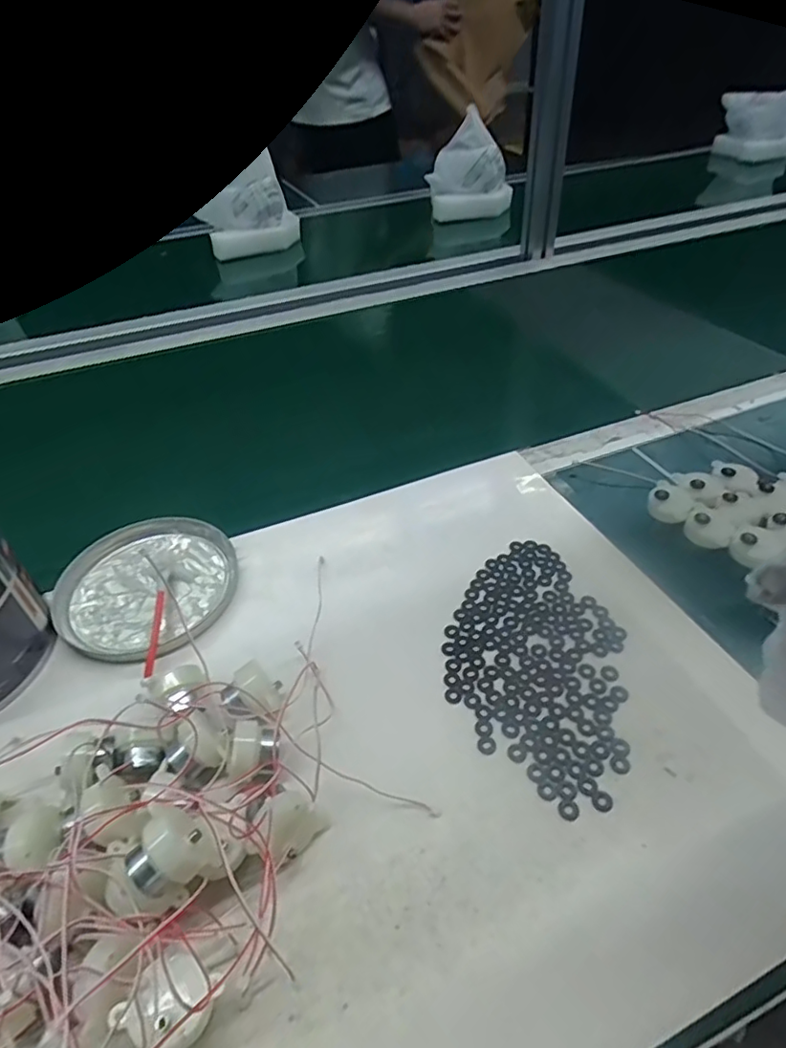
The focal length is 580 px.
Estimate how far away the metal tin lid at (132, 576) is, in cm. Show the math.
Opposite edges: (52, 591), (236, 589)
Real size ≈ 14.0 cm
Size in the image = √((236 - 52)² + (591 - 589)²) = 184 px
Depth = focal length × real size / size in the image = 580 × 14.0 / 184 = 44.1 cm
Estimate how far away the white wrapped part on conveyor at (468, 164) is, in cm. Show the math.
Opposite edges: (470, 105), (470, 221)
Real size ≈ 21.8 cm
Size in the image = 221 - 105 = 116 px
Depth = focal length × real size / size in the image = 580 × 21.8 / 116 = 109.0 cm
